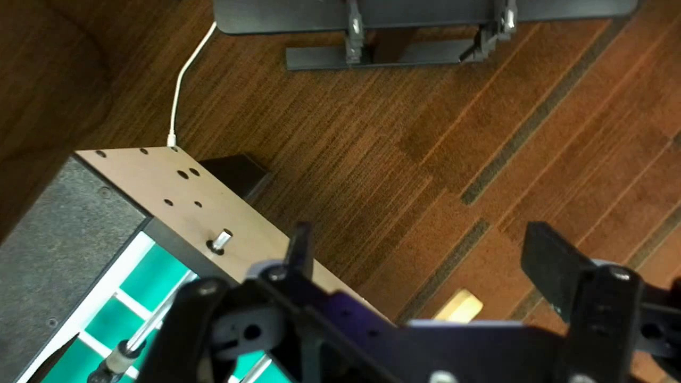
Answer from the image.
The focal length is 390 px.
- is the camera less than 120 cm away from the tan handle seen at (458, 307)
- Yes
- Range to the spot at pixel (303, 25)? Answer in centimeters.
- 55.7 cm
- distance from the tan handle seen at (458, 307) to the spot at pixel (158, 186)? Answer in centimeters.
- 43.0 cm
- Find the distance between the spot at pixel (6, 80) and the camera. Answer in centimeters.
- 129.2 cm
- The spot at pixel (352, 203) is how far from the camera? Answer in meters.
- 1.349 m
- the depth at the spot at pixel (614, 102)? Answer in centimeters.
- 131.1 cm
